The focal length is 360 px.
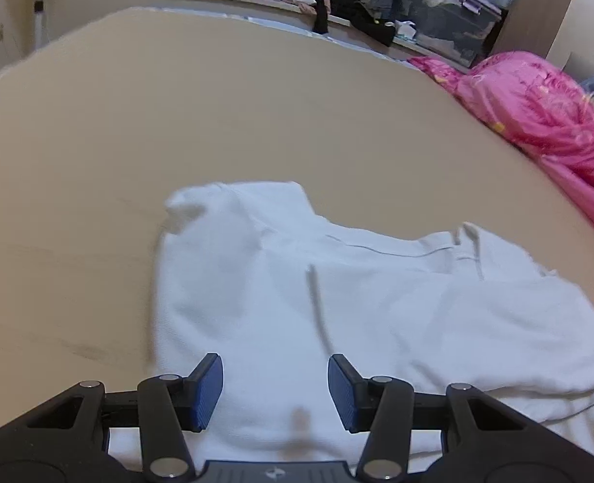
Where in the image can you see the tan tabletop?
(93, 154)

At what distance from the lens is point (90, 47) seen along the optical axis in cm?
56.7

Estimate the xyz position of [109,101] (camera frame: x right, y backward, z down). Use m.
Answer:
(-0.237, -0.396, -0.185)

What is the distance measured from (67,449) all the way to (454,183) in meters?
0.547

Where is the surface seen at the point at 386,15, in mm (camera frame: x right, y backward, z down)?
(550, -1840, -1383)

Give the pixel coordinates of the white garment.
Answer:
[337,301]

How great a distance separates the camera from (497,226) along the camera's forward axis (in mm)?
458

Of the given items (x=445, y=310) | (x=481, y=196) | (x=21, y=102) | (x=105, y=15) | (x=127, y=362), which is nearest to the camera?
(x=127, y=362)

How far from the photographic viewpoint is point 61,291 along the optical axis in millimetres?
193

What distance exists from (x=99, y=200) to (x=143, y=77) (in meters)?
0.314

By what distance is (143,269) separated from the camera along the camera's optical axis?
22.8cm

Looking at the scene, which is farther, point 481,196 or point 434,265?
point 481,196

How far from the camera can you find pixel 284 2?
1.512m

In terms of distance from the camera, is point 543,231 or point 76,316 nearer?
point 76,316

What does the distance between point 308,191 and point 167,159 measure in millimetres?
143

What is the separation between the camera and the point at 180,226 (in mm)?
225

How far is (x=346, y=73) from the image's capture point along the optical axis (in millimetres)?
790

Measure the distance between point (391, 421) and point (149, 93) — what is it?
1.618 feet

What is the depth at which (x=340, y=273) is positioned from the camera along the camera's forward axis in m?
0.237
